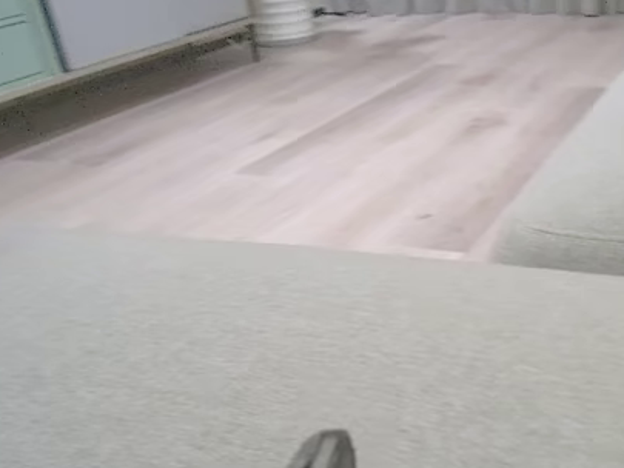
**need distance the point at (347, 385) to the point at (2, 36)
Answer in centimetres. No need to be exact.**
approximately 228 centimetres

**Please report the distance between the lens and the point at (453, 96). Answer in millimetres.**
approximately 2419 millimetres

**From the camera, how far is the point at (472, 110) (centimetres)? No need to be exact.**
approximately 226 centimetres

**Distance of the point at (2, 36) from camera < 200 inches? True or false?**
true

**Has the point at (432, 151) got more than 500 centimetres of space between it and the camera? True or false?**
false

